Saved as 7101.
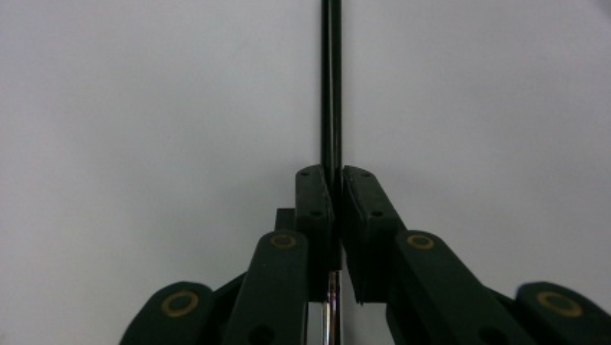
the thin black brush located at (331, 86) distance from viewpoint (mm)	109
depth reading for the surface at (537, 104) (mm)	114
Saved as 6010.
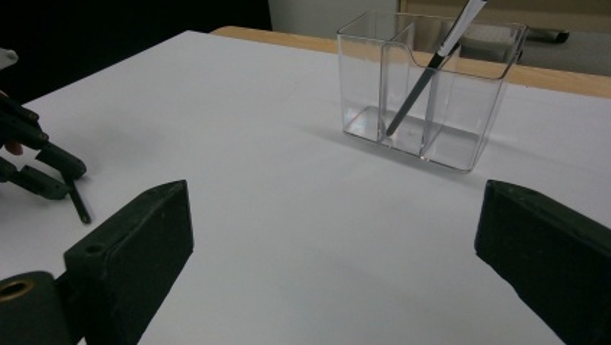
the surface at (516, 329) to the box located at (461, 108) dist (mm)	146
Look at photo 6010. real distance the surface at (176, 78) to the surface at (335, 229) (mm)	376
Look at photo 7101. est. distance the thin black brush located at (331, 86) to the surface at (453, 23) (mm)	54
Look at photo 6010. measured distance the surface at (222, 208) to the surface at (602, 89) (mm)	436
